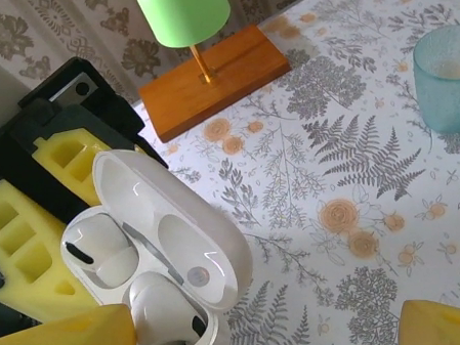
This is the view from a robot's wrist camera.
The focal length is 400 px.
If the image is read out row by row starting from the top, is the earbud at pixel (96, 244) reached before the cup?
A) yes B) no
B)
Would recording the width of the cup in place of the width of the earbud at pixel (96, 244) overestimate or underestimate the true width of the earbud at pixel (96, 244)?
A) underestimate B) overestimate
B)
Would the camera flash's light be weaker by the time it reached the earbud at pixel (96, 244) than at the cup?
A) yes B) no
B)
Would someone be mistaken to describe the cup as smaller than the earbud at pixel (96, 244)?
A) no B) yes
B)
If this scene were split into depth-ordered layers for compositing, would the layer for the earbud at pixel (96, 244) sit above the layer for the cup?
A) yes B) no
A)
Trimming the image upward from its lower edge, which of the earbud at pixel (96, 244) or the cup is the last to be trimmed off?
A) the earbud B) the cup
B)
